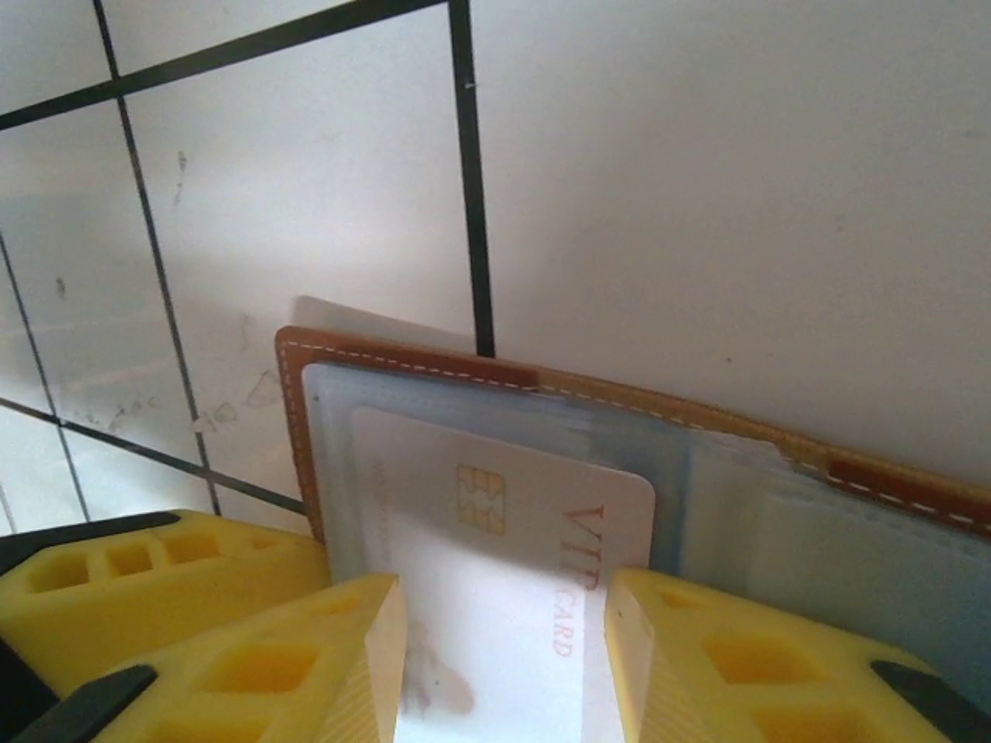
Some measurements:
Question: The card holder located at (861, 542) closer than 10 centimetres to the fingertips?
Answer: yes

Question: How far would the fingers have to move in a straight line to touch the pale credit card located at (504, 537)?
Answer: 1.3 centimetres.

